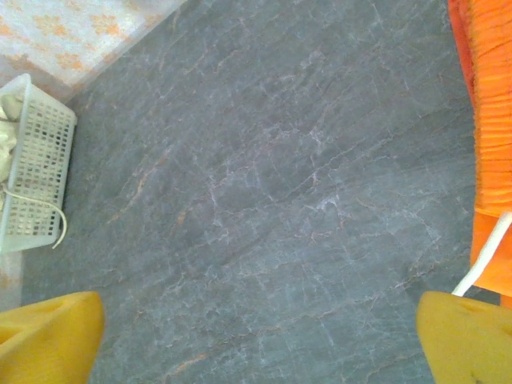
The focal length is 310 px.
Measured in the wrist cam image, the orange shorts at (490,120)'s vertical distance from the end effector's aim line is 3.4 centimetres up.
Laterally, the orange shorts at (490,120) lies away from the gripper tips by 12.0 centimetres to the right.
In this image, the depth of the orange shorts at (490,120) is roughly 16.2 centimetres.
Moving straight along its axis, the tool tip reaches the level of the white drawstring at (484,256) after 7.2 centimetres.
To grasp the white drawstring at (484,256), the jaws have to slide right.
